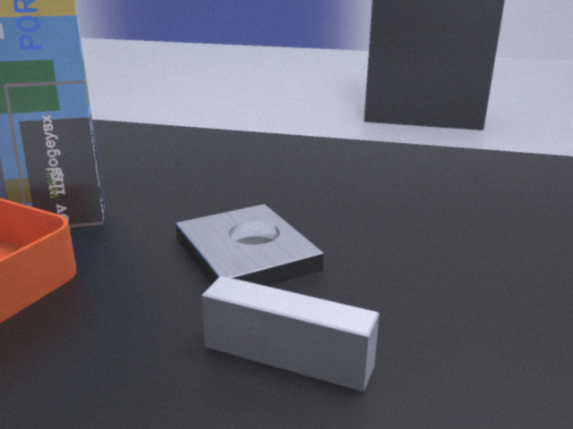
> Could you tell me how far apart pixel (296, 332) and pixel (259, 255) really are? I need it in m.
0.08
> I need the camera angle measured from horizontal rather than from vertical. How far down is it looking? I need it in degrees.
25
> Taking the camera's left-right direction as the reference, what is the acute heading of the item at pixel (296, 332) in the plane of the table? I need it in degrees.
22
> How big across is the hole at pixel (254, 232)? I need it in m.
0.03
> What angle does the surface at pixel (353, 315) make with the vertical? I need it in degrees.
90
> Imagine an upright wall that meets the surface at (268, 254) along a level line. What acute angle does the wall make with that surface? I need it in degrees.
90
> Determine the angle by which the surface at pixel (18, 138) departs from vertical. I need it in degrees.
11
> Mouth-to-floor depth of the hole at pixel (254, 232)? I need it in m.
0.01
